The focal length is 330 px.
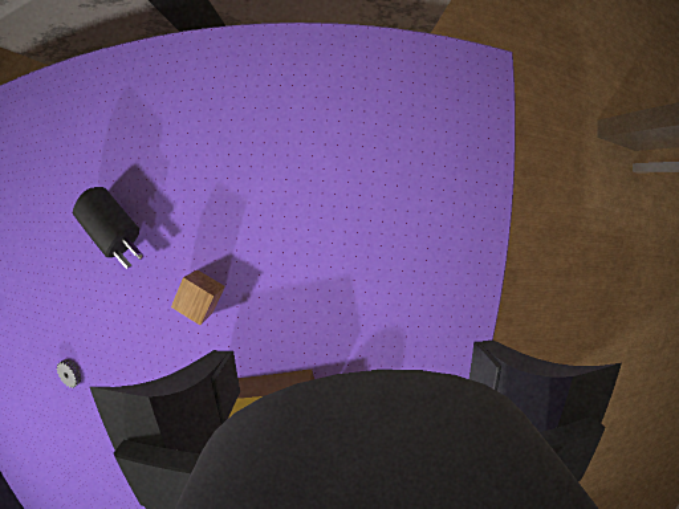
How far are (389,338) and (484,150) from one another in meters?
0.150

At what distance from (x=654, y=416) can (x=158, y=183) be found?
8.562 feet

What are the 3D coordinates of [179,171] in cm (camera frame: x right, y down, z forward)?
(-11.1, -5.8, 20.8)

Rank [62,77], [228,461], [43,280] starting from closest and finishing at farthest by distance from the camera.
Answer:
[228,461]
[62,77]
[43,280]

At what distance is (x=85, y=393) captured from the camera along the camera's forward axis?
23.9 cm

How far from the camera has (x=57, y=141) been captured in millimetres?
199

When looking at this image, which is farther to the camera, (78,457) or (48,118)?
(78,457)

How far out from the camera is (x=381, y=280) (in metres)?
0.223

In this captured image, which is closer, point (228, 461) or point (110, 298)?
point (228, 461)

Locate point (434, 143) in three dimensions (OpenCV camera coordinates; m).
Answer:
(0.063, -0.074, 0.207)

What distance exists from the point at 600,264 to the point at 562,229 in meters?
0.268

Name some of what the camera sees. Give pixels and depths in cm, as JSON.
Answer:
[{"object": "block", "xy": [198, 296], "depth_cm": 19.8}, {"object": "plug", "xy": [106, 224], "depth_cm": 18.3}, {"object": "gear", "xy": [68, 373], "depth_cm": 22.6}]

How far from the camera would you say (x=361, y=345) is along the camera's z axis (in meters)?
0.230

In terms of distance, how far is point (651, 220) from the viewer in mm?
1028

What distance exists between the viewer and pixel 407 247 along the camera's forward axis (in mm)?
219

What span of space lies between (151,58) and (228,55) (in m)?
0.065

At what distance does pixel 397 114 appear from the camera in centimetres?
20.4

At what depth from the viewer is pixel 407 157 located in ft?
0.685
